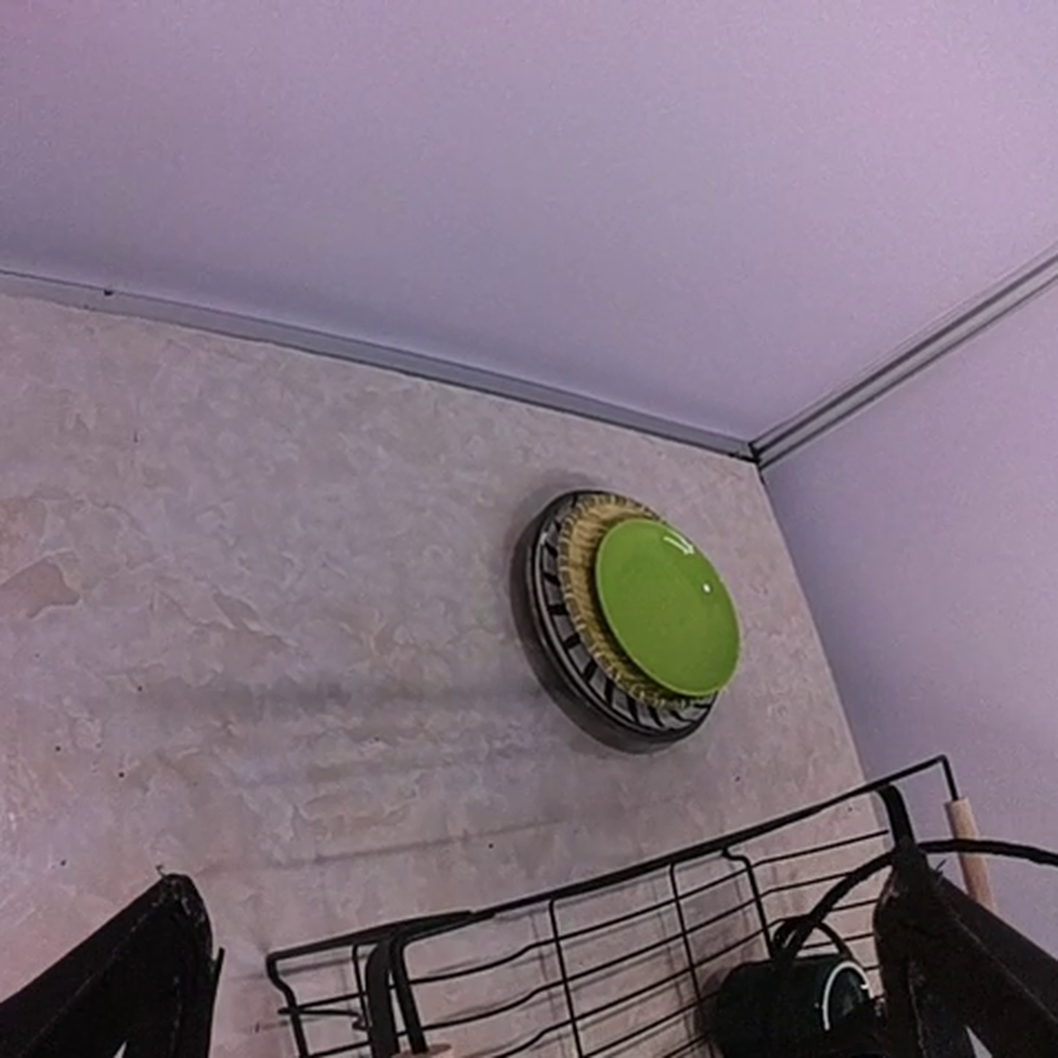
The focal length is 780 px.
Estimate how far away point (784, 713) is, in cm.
73.0
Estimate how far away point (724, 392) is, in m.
0.847
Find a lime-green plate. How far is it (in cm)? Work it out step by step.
Location: (665, 598)
Edge pixels: (623, 520), (710, 693)
Size in pixels = sqrt((710 - 623)^2 + (693 - 520)^2) = 194 px
Real size ≈ 15.0 cm
Distance = focal length * real size / size in pixels = 780 * 15.0 / 194 = 60.3 cm
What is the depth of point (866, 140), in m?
0.513
